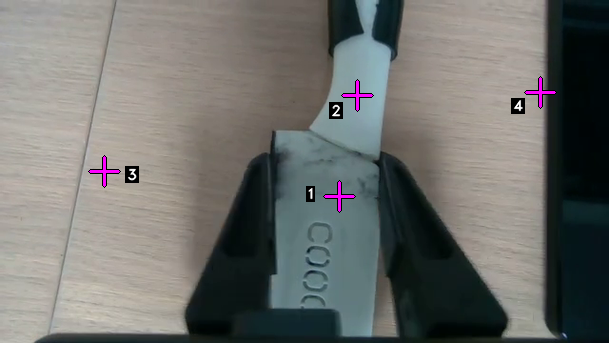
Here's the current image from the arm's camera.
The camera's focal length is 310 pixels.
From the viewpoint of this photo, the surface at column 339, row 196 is 11.6 centimeters away.
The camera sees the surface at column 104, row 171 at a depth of 15.2 centimeters.
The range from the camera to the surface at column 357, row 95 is 12.3 centimeters.
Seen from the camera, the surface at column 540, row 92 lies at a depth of 14.6 centimeters.
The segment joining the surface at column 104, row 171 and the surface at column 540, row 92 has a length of 21.3 centimeters.
